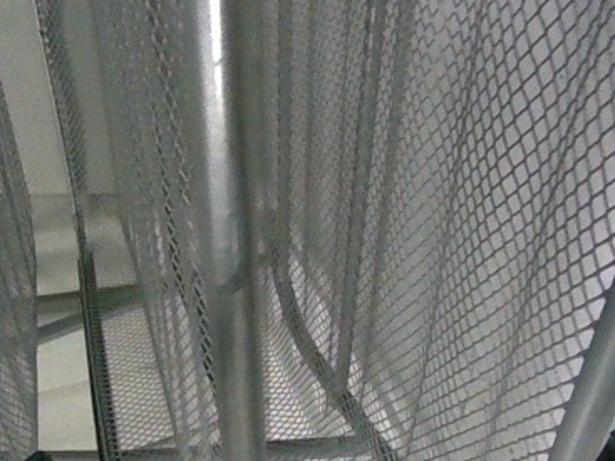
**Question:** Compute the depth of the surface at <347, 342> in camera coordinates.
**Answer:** 0.303 metres from the camera.

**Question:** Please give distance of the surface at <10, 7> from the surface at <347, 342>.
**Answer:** Approximately 0.254 metres.

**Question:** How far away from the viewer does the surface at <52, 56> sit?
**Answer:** 0.376 metres, roughly.

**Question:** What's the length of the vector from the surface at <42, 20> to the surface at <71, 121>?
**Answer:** Best guess: 0.056 metres.

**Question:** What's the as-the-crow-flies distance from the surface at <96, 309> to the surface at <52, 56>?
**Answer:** Estimated: 0.145 metres.

